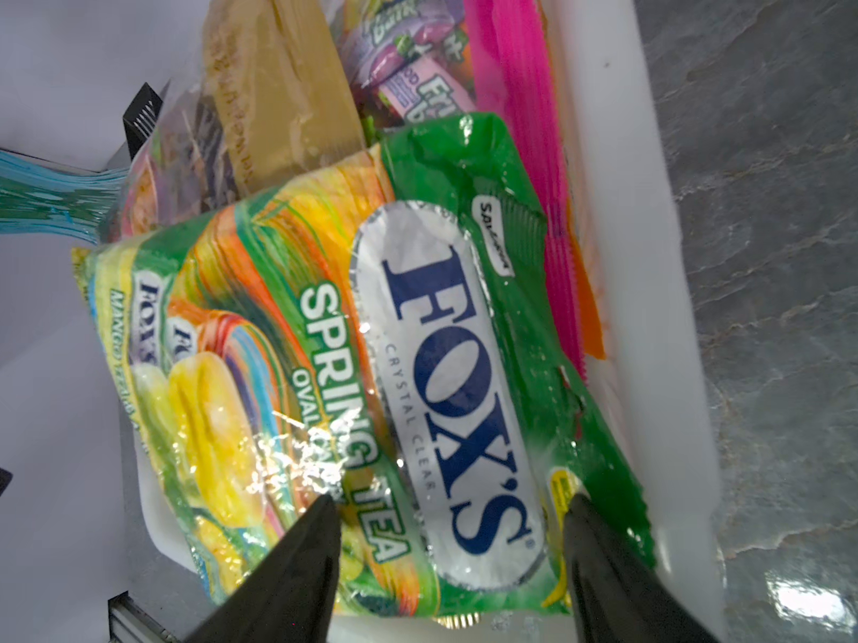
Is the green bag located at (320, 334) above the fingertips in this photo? yes
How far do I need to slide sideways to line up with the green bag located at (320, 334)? left by 3.4 cm
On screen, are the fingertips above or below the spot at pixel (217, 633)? above
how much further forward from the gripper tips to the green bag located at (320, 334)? 2.1 cm
